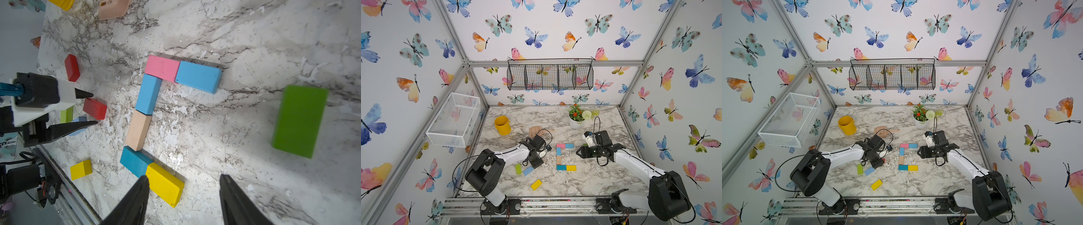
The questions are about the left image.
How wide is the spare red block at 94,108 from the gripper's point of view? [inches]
around 1.4 in
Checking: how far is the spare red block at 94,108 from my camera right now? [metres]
around 0.265 m
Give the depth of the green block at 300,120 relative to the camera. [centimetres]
around 11.8 cm
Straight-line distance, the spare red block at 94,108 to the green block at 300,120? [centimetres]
around 32.7 cm
